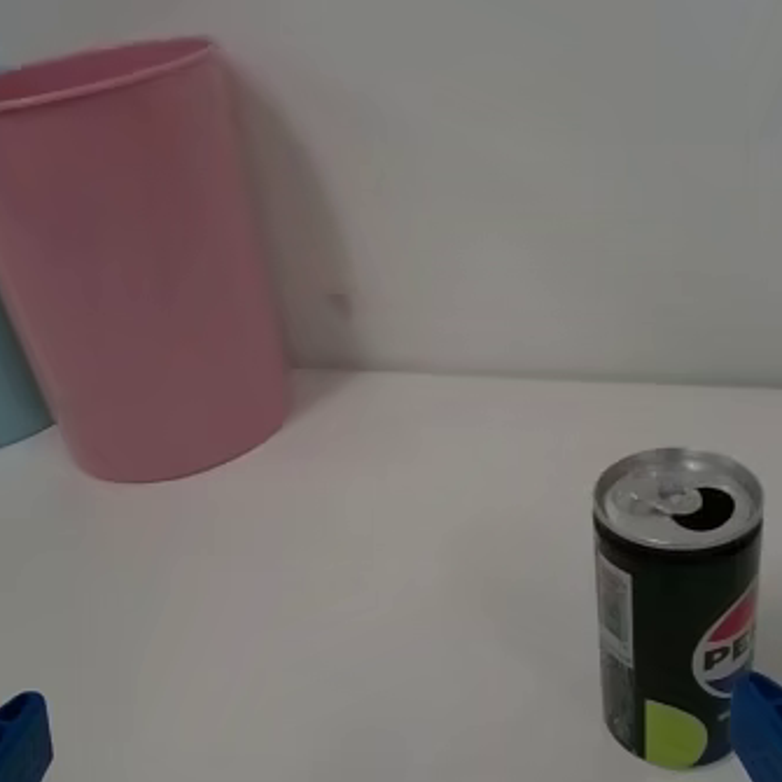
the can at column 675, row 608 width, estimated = 49mm
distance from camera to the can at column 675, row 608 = 281mm
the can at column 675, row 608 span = 113mm
